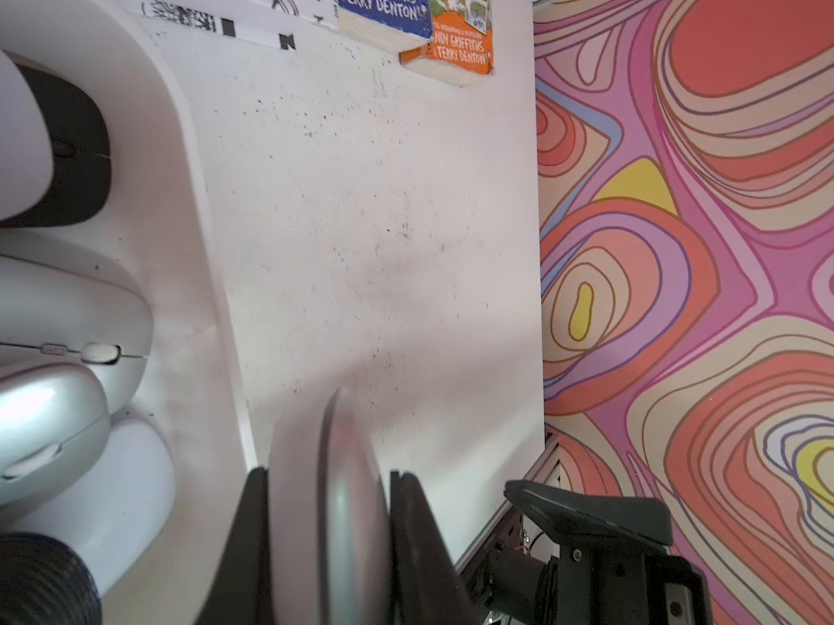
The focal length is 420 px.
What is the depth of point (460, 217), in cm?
46.6
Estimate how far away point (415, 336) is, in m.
0.40
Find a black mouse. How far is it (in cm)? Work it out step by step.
Position in the image: (71, 202)
Endpoints: (46, 226), (71, 83)
Size in pixels = sqrt((71 - 46)^2 + (226 - 83)^2) = 145 px
True size ≈ 5.4 cm
Distance from the camera = focal length * true size / size in pixels = 420 * 5.4 / 145 = 15.6 cm
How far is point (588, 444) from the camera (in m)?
0.71
